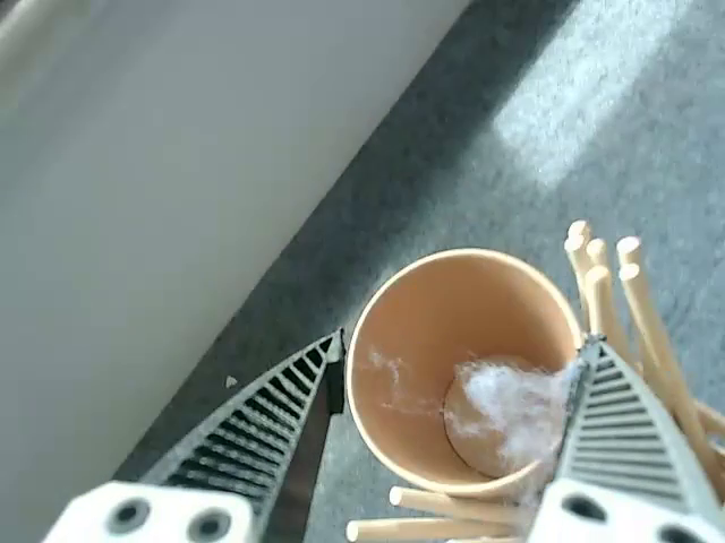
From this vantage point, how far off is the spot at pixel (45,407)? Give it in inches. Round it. 15
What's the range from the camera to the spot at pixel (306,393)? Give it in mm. 114
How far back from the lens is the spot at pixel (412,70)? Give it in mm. 488
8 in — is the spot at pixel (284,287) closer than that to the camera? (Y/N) N
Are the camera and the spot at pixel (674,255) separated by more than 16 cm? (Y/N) Y
